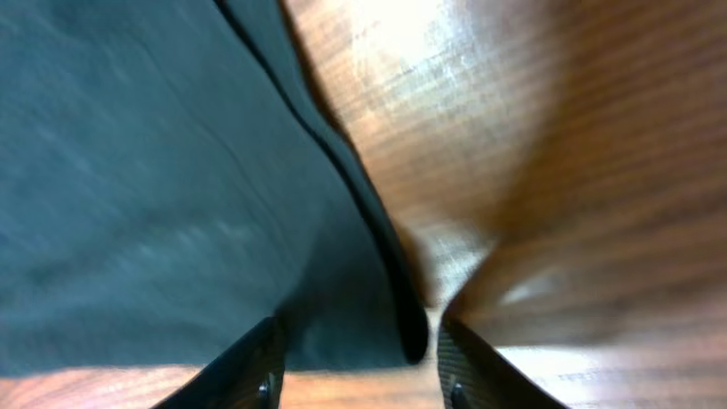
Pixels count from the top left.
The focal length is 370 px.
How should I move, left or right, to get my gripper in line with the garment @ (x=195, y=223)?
left

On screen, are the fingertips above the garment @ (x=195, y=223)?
no

